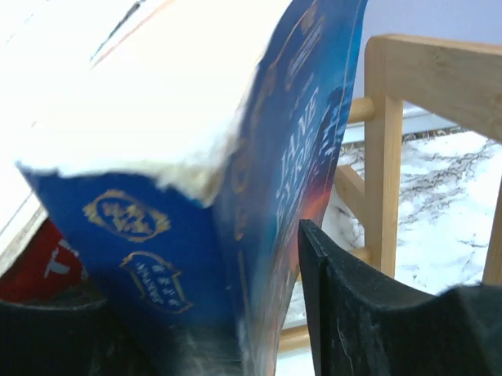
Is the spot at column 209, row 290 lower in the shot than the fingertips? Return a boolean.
True
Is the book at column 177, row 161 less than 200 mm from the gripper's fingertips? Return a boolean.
True
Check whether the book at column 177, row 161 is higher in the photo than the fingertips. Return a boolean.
True
